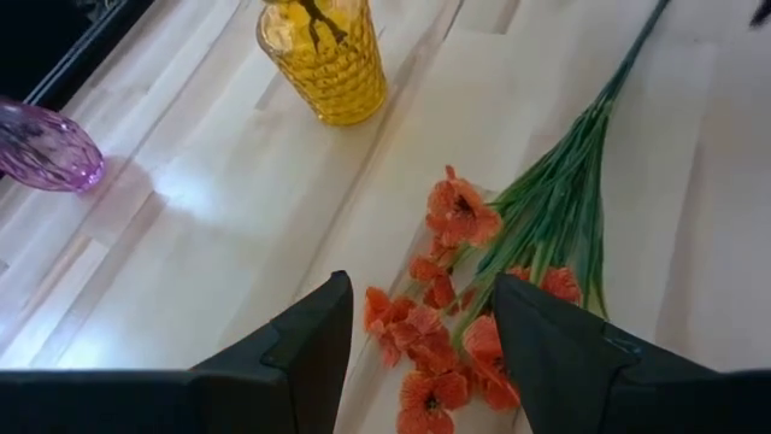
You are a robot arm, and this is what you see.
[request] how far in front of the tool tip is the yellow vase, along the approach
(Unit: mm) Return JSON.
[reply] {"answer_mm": 151}
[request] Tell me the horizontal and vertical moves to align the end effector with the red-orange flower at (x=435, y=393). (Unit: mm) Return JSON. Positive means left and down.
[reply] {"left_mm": -12, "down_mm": 88}
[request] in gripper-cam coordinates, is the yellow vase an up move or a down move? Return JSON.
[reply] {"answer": "up"}
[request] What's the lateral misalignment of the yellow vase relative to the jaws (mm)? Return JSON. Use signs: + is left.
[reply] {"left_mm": 52}
